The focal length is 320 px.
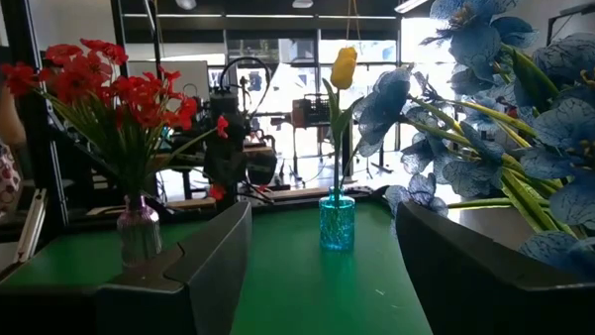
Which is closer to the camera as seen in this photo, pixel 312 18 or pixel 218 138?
pixel 218 138

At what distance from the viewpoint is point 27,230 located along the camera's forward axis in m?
0.603

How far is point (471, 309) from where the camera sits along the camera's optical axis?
6.9 cm

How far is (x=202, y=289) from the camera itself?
6.2 centimetres

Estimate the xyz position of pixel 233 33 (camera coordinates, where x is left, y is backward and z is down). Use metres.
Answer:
(0.909, -4.510, -1.900)

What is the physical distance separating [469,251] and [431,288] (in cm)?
2.1

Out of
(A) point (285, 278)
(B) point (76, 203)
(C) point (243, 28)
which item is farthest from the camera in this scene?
(C) point (243, 28)

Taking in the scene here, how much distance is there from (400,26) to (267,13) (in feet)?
6.351

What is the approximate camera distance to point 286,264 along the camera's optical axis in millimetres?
516

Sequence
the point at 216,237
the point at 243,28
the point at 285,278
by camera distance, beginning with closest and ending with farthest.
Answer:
the point at 216,237 < the point at 285,278 < the point at 243,28

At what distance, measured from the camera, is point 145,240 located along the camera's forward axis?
50.6 cm

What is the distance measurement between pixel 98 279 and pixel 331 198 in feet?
1.304

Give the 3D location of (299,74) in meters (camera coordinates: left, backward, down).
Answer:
(-0.030, -4.563, -1.323)

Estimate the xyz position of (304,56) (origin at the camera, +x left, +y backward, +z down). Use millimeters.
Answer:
(-102, -4582, -1587)

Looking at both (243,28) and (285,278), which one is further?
(243,28)

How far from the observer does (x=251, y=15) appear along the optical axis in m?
4.476

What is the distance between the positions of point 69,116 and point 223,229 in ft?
1.487

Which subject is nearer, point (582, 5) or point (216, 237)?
point (216, 237)

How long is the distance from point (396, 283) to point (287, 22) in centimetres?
463.7

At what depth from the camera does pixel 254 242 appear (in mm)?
610

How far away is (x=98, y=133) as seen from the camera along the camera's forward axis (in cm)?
45.0

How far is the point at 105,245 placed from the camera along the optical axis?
63.3cm

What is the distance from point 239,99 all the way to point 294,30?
4300 mm
